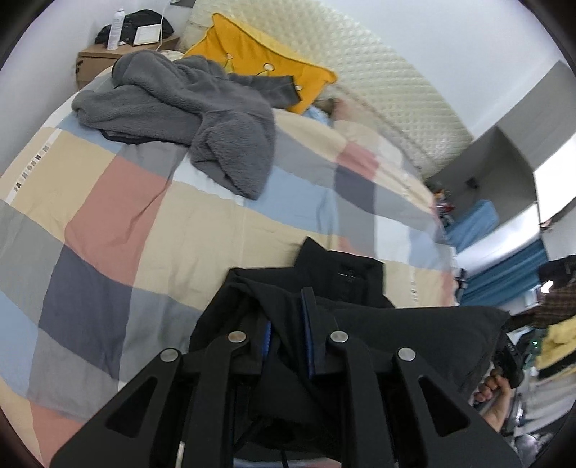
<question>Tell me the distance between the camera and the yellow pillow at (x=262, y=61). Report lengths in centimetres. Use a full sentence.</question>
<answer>From the viewpoint of this photo, the yellow pillow at (x=262, y=61) is 70.8 cm away.</answer>
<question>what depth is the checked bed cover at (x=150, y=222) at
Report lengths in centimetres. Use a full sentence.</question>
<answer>The depth of the checked bed cover at (x=150, y=222) is 34.9 cm.</answer>
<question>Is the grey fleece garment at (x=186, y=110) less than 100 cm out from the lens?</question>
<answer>yep</answer>
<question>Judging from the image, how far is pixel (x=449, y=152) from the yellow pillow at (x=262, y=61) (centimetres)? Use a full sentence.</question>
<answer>Going straight from pixel (x=449, y=152) to the yellow pillow at (x=262, y=61) covers 122.1 cm.</answer>
